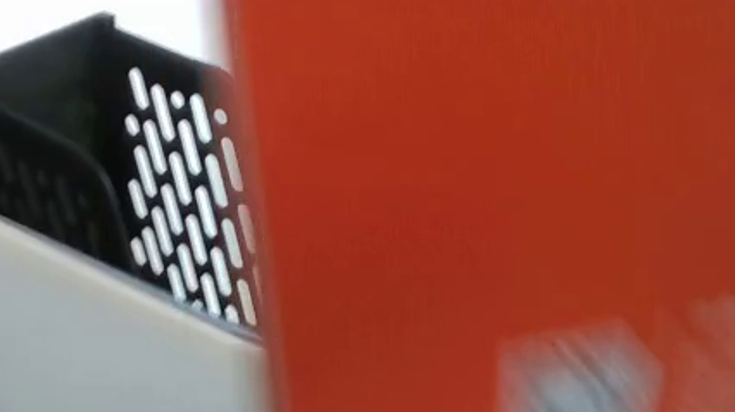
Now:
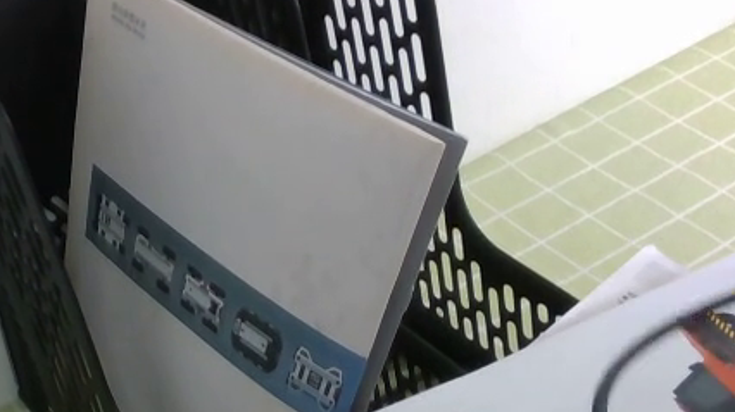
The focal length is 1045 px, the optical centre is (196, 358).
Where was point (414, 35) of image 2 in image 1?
[242, 205]
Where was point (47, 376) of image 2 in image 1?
out of view
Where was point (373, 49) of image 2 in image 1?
[191, 218]
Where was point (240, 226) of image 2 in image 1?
out of view
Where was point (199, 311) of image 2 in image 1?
out of view
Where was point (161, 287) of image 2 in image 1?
out of view
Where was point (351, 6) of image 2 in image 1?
[160, 171]
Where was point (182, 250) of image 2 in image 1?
out of view
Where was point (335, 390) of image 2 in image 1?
out of view
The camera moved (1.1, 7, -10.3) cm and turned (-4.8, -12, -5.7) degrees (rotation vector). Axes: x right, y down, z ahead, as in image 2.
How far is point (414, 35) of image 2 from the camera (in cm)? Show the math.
Match in image 1: (242, 205)
Lens distortion: small
With the camera's turn undone = (242, 205) rotated by (4.8, 12, 5.7) degrees = (490, 124)
Disparity in y = 124 - 35 = 89 px
Pixels from centre = 124 - 358 = -234 px
Depth = (focal length * move down - pixels from centre * move ahead) / disparity = (1045 * 7 - (-234) * (-10.3)) / 89 = (7315 - 2410.2) / 89 = 4904.8 / 89 = 55.1 cm
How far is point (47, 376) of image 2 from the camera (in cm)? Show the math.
Match in image 1: out of view, so can't triangulate
Depth: about 60.9 cm
